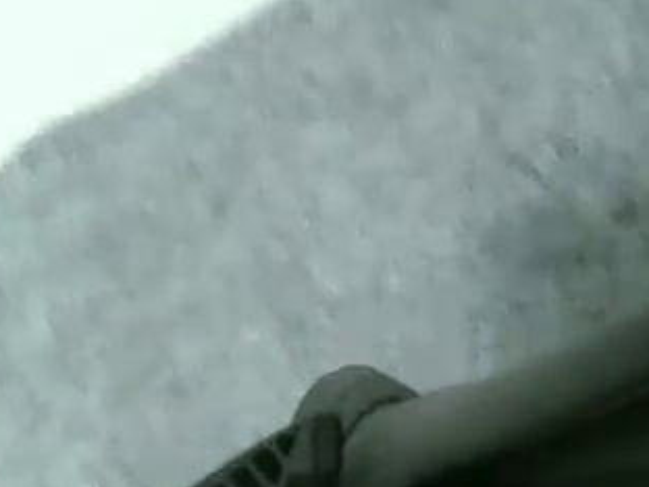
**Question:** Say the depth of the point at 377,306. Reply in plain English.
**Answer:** Looking through the camera, the point at 377,306 is about 22.5 cm away.

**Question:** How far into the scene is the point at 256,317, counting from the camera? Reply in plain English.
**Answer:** Seen from the camera, the point at 256,317 lies at a depth of 24.0 cm.

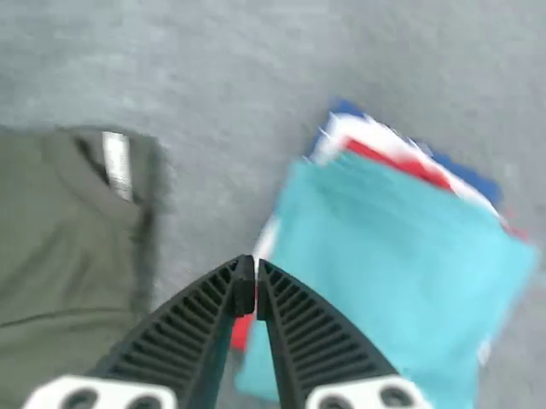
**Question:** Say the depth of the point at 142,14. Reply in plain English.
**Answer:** Looking through the camera, the point at 142,14 is about 27.5 cm away.

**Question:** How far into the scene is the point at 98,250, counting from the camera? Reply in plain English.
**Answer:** Seen from the camera, the point at 98,250 lies at a depth of 26.2 cm.

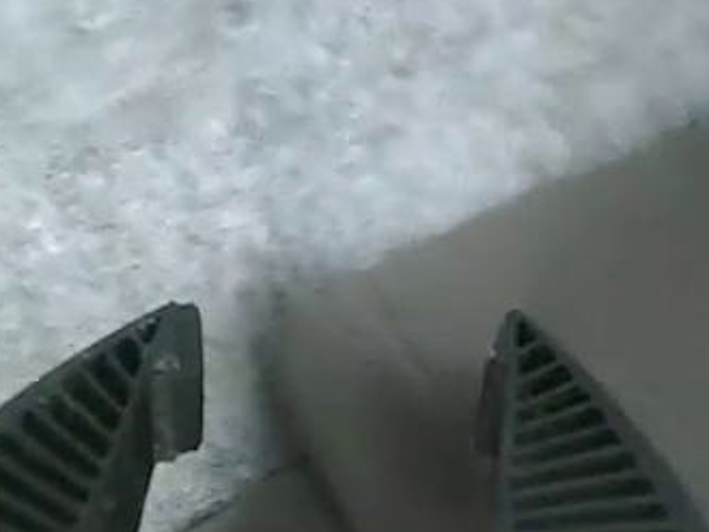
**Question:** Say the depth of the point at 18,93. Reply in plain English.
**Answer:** Looking through the camera, the point at 18,93 is about 13.1 cm away.

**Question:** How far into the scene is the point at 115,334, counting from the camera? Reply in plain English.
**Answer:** Seen from the camera, the point at 115,334 lies at a depth of 12.2 cm.

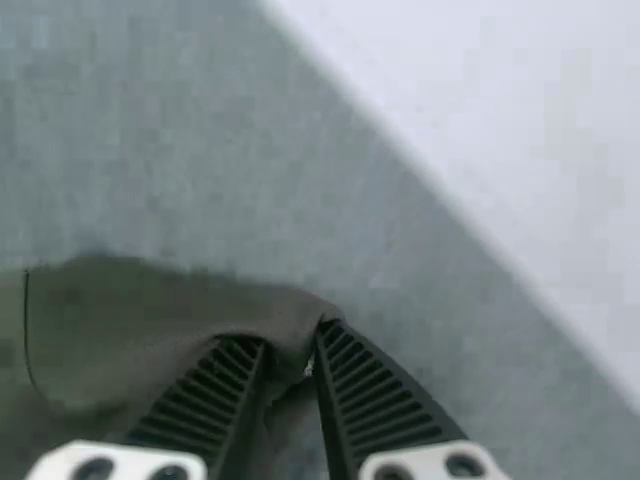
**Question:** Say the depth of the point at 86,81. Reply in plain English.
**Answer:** Looking through the camera, the point at 86,81 is about 34.3 cm away.

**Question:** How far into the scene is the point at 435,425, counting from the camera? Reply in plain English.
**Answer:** Seen from the camera, the point at 435,425 lies at a depth of 8.6 cm.

